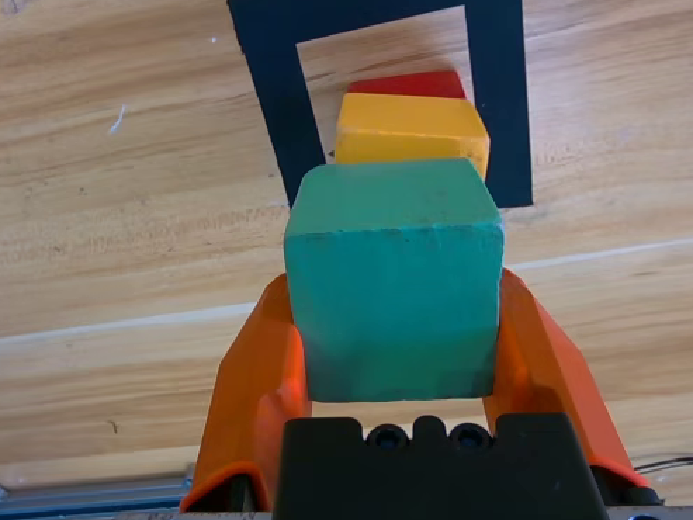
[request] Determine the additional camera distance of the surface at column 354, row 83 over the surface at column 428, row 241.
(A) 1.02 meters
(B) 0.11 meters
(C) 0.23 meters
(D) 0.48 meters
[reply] B
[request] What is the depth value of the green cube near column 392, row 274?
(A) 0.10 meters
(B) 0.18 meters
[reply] A
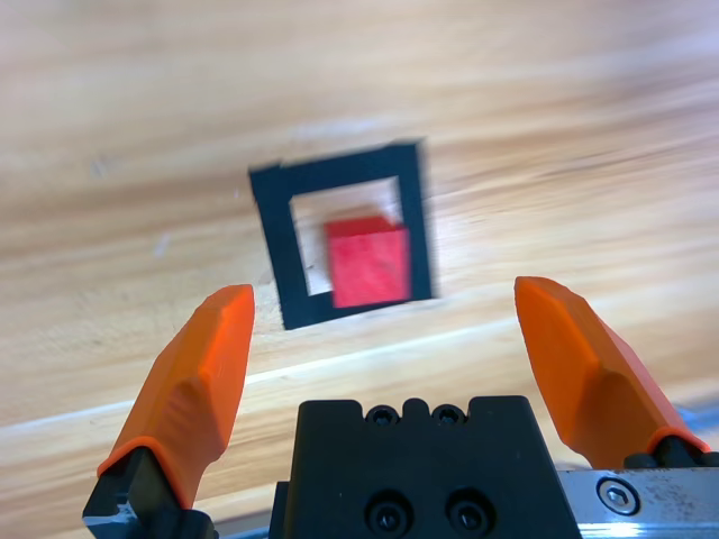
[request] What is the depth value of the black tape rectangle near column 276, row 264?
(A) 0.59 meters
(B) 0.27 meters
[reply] B
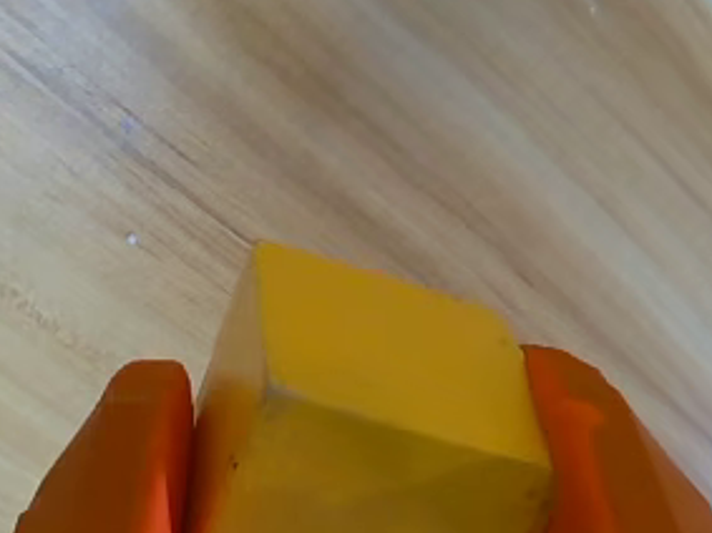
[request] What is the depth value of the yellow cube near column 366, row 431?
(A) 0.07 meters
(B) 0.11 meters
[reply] B
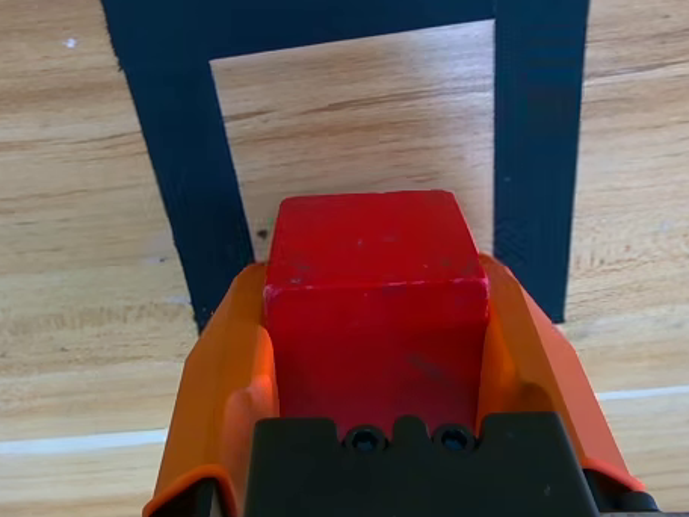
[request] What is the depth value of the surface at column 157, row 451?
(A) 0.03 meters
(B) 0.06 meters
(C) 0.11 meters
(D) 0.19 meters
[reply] D
